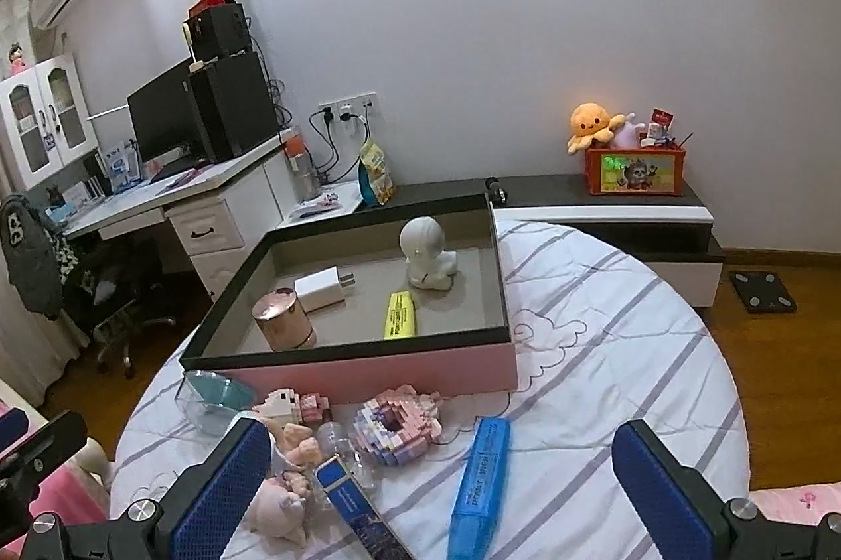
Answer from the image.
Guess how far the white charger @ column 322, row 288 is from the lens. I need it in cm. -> The white charger @ column 322, row 288 appears at a camera distance of 40.8 cm.
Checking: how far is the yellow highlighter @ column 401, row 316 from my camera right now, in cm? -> The range from the camera to the yellow highlighter @ column 401, row 316 is 36.0 cm.
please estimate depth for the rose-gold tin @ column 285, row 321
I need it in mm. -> The rose-gold tin @ column 285, row 321 lies at roughly 340 mm from the camera.
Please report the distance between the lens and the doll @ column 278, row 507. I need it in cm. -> From where the picture was taken, the doll @ column 278, row 507 is about 21.1 cm away.
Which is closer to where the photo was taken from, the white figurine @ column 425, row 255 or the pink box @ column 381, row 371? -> From the camera's viewpoint, the closer of the white figurine @ column 425, row 255 and the pink box @ column 381, row 371 is the pink box.
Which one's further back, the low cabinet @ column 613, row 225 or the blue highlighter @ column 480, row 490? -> Of the low cabinet @ column 613, row 225 and the blue highlighter @ column 480, row 490, the one with the larger depth is the low cabinet.
